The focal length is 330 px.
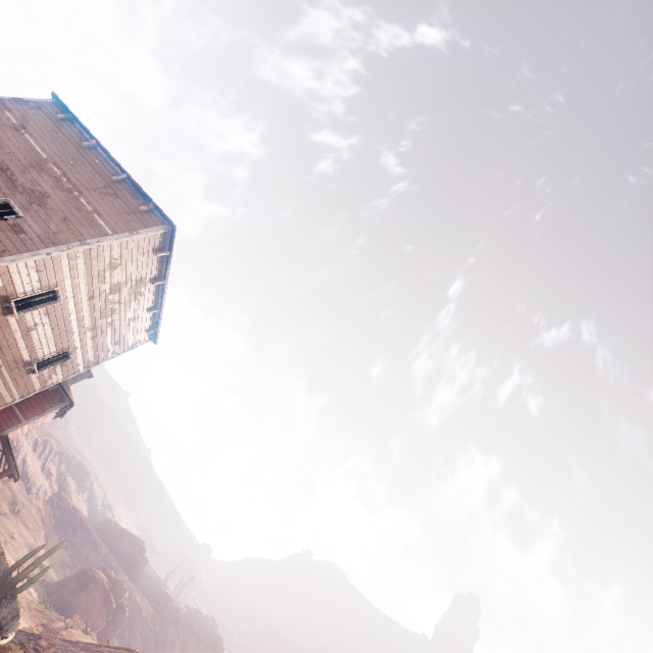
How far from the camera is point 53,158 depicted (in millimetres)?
12047

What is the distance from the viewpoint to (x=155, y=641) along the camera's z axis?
53875mm

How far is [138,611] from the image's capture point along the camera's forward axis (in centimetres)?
5406

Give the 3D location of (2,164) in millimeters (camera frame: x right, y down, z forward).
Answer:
(-10837, -5410, 10922)

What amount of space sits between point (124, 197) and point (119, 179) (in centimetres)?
100

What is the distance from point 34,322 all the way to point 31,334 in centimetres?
59

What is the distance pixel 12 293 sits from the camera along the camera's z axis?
10.0 m

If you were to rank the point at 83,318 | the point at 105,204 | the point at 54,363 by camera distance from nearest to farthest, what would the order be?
1. the point at 105,204
2. the point at 83,318
3. the point at 54,363

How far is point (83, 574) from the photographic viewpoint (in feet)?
119

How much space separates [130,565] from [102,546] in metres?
6.39

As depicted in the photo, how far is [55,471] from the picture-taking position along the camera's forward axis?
202 feet

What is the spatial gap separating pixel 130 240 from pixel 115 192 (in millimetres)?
2351

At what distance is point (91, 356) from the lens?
50.2 feet

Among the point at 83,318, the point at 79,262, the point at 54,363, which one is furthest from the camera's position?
the point at 54,363

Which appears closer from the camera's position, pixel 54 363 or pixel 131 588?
pixel 54 363

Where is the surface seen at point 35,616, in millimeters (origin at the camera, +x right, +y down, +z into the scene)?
(-18903, 18837, 21188)

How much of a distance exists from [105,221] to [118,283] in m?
2.51

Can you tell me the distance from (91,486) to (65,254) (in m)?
81.0

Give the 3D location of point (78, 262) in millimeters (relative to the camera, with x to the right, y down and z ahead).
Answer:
(-8281, -2126, 10883)

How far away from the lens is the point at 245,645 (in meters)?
77.2

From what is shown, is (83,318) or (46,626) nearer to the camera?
(83,318)

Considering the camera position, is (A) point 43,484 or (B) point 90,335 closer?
(B) point 90,335

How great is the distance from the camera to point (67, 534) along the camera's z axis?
54812 millimetres
